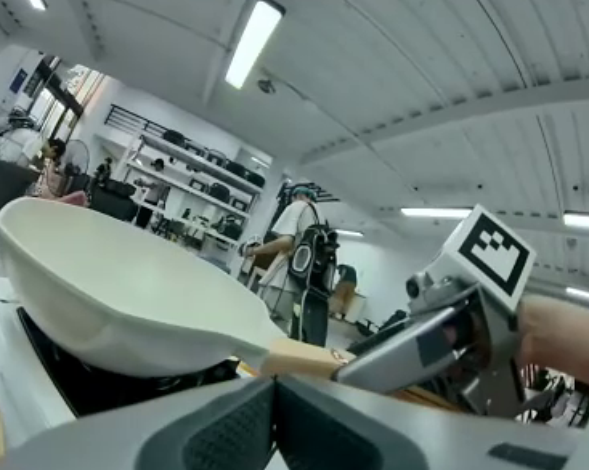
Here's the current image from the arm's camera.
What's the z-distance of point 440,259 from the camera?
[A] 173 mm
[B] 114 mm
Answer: A
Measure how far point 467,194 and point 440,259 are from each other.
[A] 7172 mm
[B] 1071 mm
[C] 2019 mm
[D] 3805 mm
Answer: D
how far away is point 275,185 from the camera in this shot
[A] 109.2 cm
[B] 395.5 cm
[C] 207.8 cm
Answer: B
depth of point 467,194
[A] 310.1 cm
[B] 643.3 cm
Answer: A
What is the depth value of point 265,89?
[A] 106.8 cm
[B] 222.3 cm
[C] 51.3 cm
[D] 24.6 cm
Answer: B
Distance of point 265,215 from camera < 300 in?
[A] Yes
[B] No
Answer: A
